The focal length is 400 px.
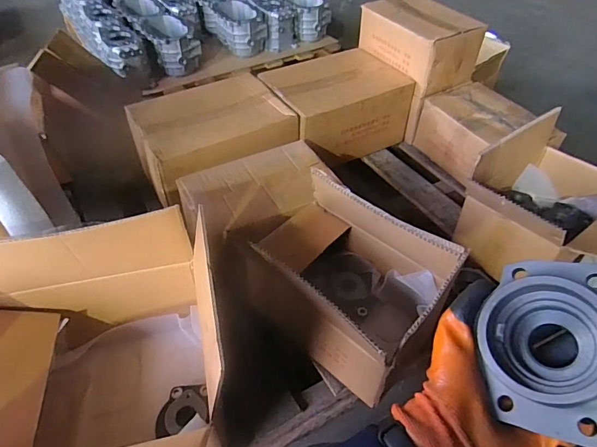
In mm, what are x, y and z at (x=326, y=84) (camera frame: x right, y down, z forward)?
(79, -398, 1153)

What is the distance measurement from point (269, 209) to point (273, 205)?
14 mm

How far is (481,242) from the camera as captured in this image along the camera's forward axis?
897mm

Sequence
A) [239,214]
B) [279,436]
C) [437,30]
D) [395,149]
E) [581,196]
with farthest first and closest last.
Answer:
[395,149]
[437,30]
[581,196]
[239,214]
[279,436]

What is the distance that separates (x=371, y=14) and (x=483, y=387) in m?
1.215

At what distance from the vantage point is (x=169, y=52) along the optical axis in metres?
1.566

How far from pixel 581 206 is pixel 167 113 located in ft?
3.579

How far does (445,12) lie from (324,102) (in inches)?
20.96

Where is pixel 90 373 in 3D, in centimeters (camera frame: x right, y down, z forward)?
(-38.6, 27.9, 74.7)

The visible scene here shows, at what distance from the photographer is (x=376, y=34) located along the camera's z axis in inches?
49.27

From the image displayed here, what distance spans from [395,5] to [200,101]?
694 millimetres

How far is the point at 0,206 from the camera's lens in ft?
2.070

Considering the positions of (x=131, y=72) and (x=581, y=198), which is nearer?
(x=581, y=198)

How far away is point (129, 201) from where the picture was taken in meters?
1.111

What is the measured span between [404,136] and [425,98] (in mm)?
141

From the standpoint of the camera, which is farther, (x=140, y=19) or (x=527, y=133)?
(x=140, y=19)

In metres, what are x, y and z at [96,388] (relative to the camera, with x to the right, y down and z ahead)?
(-0.368, 0.302, 0.733)

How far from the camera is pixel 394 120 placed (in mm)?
1242

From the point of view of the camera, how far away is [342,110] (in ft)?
3.553

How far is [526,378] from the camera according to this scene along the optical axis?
0.944ft

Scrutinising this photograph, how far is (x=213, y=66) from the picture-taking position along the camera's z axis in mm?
1708

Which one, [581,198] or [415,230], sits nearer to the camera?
[415,230]

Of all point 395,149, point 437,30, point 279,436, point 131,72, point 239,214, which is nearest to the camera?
point 279,436
